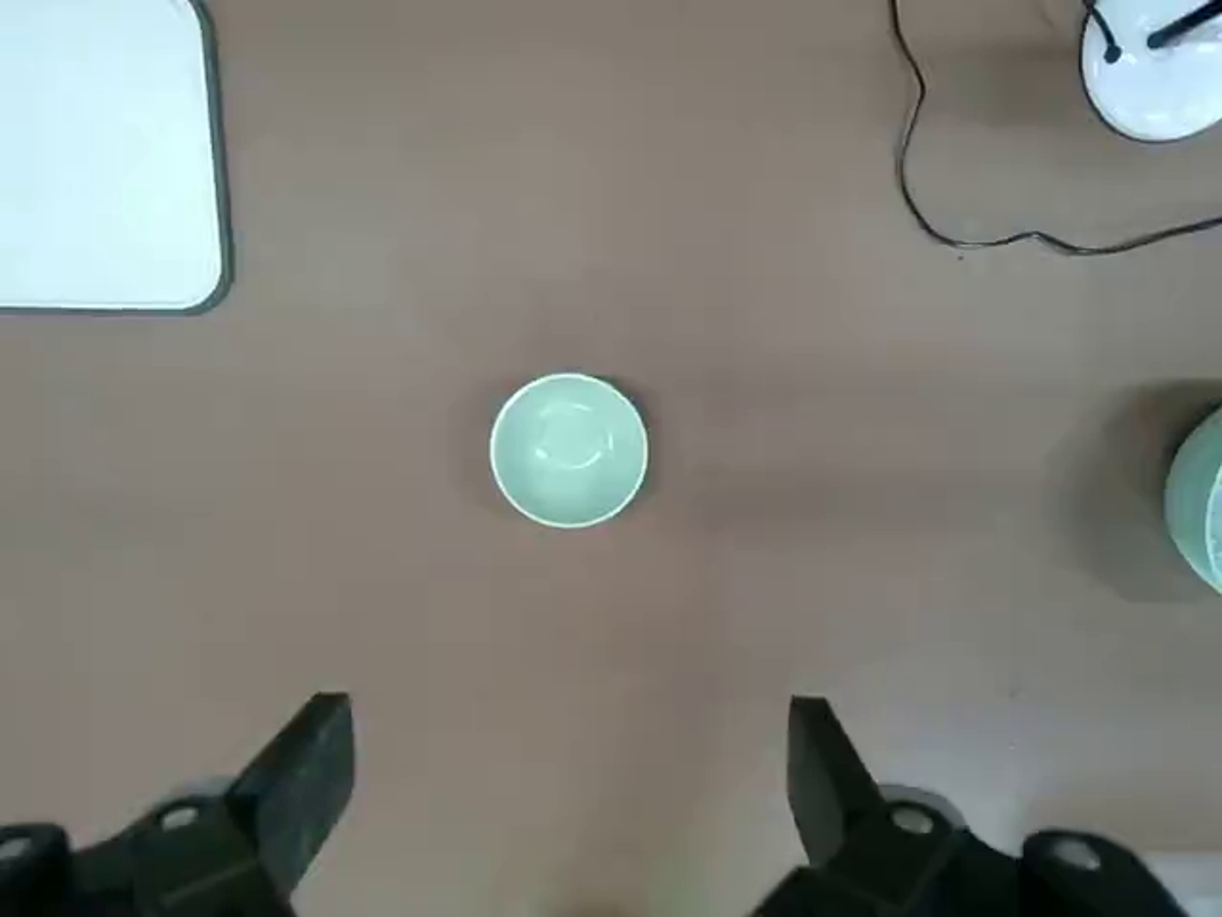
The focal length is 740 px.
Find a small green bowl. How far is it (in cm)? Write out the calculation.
Location: (569, 440)
Edges: (491, 450), (646, 450)
Span in the image = 646 - 491 = 155 px
Physical span ~ 12.1 cm
Distance from the camera = focal length * physical span / span in the image = 740 * 12.1 / 155 = 57.8 cm
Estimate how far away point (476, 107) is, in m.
0.567
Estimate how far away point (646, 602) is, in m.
0.651
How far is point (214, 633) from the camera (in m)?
0.647
